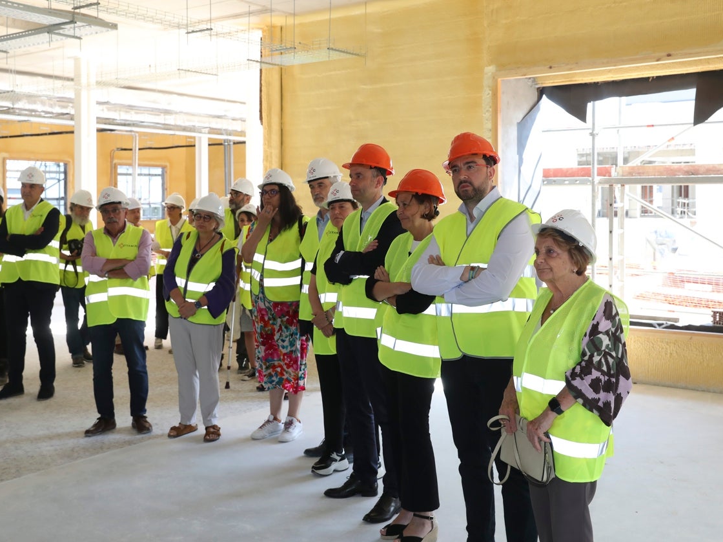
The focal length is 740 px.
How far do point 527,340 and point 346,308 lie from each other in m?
1.45

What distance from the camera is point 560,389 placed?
239 cm

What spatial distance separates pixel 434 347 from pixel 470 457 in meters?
0.48

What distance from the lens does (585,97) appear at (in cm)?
733

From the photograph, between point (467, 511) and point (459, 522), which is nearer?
point (467, 511)

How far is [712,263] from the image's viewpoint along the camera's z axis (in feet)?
48.7

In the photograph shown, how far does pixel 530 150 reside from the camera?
7.41 m

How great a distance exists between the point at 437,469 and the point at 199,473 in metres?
1.42

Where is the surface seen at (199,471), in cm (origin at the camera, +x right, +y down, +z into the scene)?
(-97, 120, 444)

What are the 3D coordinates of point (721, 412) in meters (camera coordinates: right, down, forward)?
(2.82, 1.11, 5.87)

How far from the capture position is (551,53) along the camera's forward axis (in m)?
6.66

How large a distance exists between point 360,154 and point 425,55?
387cm

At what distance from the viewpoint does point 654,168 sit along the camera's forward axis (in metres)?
10.7

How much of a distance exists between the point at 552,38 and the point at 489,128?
948 millimetres

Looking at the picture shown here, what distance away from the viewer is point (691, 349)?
6.66 m

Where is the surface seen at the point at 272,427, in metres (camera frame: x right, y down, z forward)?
(-0.61, 1.08, 5.12)

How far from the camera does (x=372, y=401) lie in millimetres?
3669

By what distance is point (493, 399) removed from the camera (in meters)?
2.96

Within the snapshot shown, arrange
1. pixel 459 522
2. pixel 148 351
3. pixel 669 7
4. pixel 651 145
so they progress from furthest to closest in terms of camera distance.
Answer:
pixel 651 145 > pixel 148 351 > pixel 669 7 > pixel 459 522

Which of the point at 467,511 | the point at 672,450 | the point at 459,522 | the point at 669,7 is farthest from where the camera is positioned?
the point at 669,7

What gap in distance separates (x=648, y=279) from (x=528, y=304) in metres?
11.1

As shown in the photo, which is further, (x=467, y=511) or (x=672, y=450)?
(x=672, y=450)

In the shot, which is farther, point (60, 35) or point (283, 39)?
point (283, 39)
